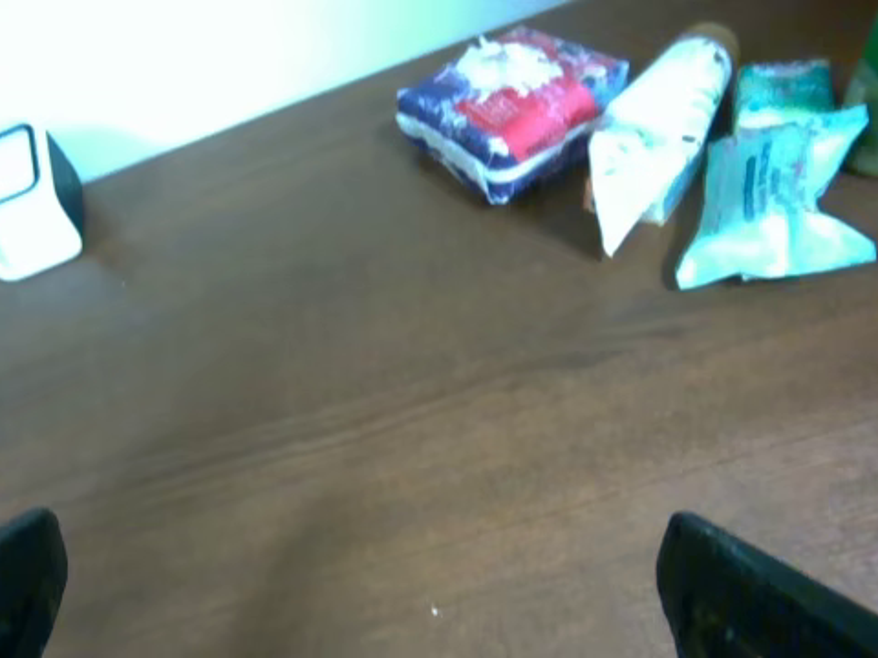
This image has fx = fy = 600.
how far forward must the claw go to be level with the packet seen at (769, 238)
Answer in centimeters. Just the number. 22.9
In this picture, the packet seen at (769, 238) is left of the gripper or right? right
